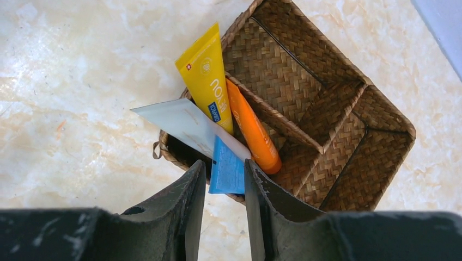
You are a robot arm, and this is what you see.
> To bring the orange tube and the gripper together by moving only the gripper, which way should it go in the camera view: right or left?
right
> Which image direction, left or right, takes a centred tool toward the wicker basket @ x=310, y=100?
right
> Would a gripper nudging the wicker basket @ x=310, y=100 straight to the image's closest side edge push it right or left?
right
